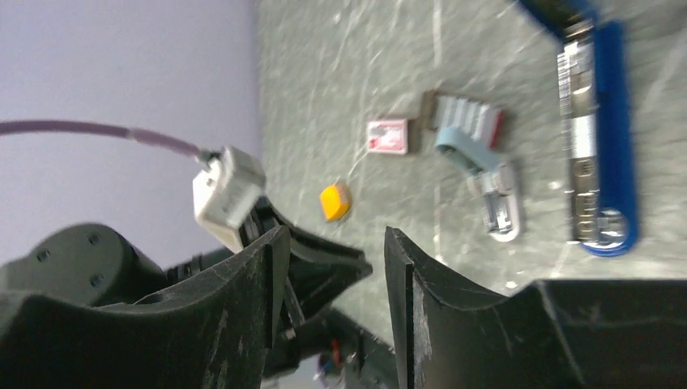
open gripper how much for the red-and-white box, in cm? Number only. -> 3.8
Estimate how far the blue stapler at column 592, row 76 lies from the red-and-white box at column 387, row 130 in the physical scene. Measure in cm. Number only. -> 21.1
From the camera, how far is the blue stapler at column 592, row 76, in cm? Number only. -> 21.4
